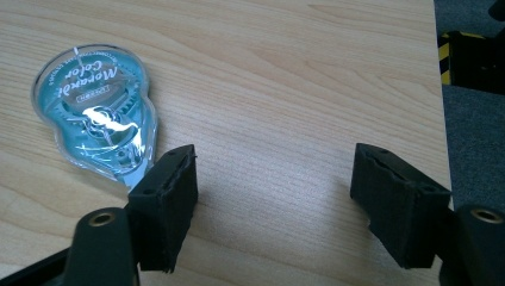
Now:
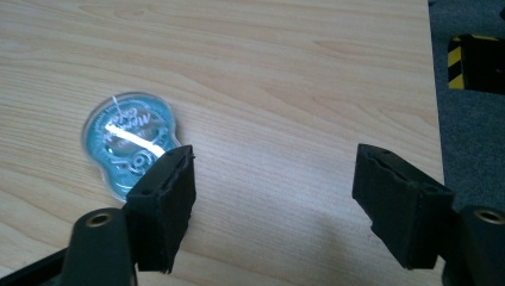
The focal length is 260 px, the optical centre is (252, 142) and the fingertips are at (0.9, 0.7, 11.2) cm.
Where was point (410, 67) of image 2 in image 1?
[411, 35]
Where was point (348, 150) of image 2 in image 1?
[343, 118]
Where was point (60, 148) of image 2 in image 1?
[10, 107]
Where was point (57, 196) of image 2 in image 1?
[2, 160]
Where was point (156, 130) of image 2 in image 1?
[125, 89]
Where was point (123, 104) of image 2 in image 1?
[85, 56]
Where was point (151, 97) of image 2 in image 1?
[121, 51]
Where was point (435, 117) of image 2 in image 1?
[438, 86]
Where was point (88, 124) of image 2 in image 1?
[42, 77]
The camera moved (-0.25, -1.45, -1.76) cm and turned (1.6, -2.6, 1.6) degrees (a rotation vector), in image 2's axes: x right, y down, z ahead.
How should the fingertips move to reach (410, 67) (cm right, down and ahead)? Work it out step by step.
In image 1: (411, 35)
Lens distortion: small
Without the rotation = (411, 35) rotated by (-1.6, 2.6, -1.6) degrees = (423, 36)
Parallax in y = 36 - 67 = -31 px
Pixels from centre = 36 - 142 = -106 px
Depth = (focal length * move down - pixels from centre * move ahead) / parallax = (260 * (-1.45) - (-106) * (-1.76)) / (-31) = (-377 - 186.56) / (-31) = -563.56 / (-31) = 18.2 cm
Right of the camera = (x - centre x) * depth / focal length = (410 - 252) * 18.2 / 260 = 11.1 cm
Down from the camera = (y - centre y) * depth / focal length = (67 - 142) * 18.2 / 260 = -5.2 cm
Offset = (right, down, depth) - fingertips = (11.1, -5.2, 18.2) - (0.9, 0.7, 11.2) = (10.2, -5.9, 7.0) cm
Would the fingertips close on that exact spot? no
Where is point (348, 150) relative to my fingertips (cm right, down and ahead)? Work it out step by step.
In image 1: (343, 118)
Lens distortion: small
Without the rotation = (343, 118) rotated by (-1.6, 2.6, -1.6) degrees = (356, 122)
Parallax in y = 122 - 150 = -28 px
Pixels from centre = 122 - 142 = -20 px
Depth = (focal length * move down - pixels from centre * move ahead) / parallax = (260 * (-1.45) - (-20) * (-1.76)) / (-28) = (-377 - 35.2) / (-28) = -412.2 / (-28) = 14.7 cm
Right of the camera = (x - centre x) * depth / focal length = (348 - 252) * 14.7 / 260 = 5.4 cm
Down from the camera = (y - centre y) * depth / focal length = (150 - 142) * 14.7 / 260 = 0.5 cm
Offset = (right, down, depth) - fingertips = (5.4, 0.5, 14.7) - (0.9, 0.7, 11.2) = (4.5, -0.2, 3.5) cm
Would the fingertips close on that exact spot? no
